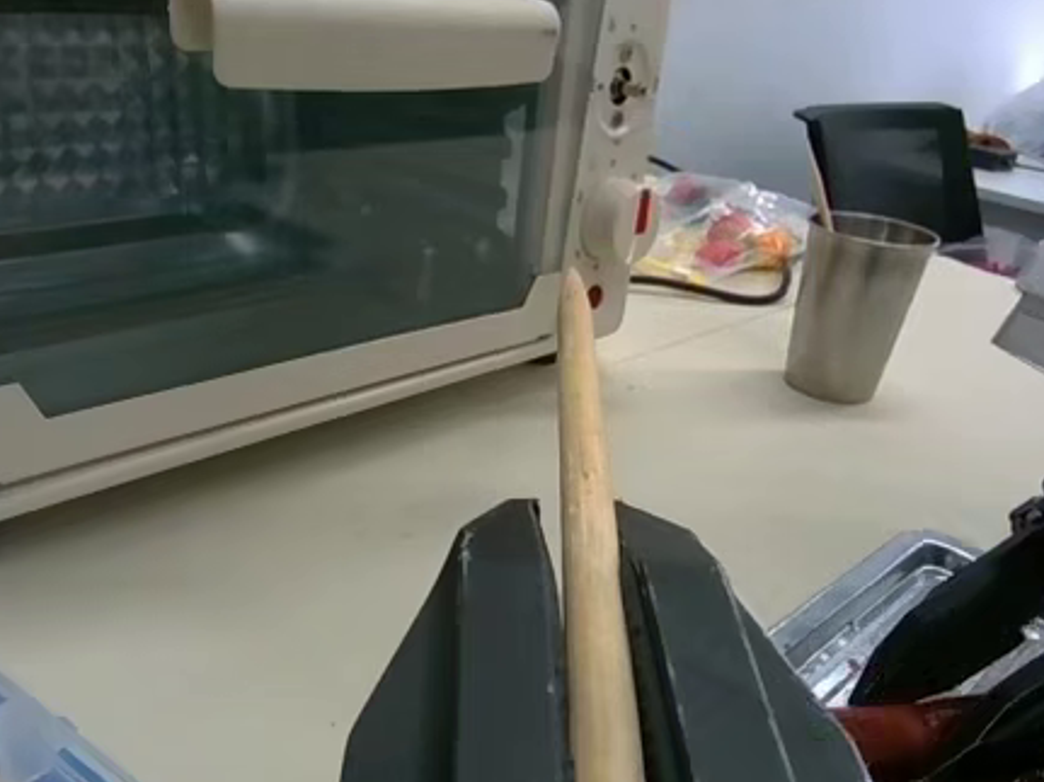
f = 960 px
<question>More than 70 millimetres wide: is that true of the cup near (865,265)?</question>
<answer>no</answer>
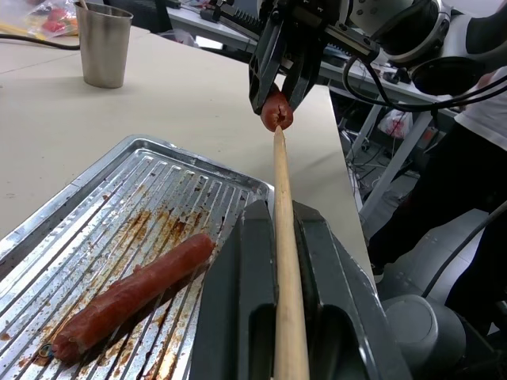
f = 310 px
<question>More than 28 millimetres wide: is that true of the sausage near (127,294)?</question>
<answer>no</answer>
